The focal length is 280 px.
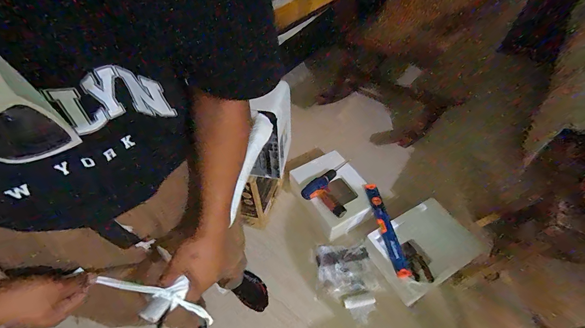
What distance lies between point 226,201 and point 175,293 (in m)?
0.168

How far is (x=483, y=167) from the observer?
109.1 cm

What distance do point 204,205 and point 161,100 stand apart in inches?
8.74

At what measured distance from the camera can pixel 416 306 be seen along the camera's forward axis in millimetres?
1098

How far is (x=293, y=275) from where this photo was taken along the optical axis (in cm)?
118.8

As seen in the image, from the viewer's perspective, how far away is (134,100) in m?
0.279

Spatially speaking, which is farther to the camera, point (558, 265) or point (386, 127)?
point (386, 127)

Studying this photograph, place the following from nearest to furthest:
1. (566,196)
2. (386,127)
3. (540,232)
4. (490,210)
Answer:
(566,196) < (540,232) < (490,210) < (386,127)

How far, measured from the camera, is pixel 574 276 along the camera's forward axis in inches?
34.65

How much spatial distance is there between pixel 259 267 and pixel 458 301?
77.9 centimetres

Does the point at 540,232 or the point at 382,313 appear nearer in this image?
the point at 540,232

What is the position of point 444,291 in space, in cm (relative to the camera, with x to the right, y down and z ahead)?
(58.9, 49.3, 110.0)

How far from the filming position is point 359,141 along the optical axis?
170.3cm

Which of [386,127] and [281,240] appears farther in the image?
[386,127]

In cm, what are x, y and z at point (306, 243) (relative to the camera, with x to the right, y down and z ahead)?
(5.9, 34.7, 124.0)

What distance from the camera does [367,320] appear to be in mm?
1072

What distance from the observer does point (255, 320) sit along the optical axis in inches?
42.87

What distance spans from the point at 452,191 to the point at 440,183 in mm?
69

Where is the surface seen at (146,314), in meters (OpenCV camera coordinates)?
(-0.231, 0.240, 0.452)

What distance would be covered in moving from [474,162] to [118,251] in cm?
120.4

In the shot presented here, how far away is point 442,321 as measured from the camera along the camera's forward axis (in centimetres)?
105.4

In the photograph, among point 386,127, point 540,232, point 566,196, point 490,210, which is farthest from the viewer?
point 386,127

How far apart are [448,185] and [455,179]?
0.145ft
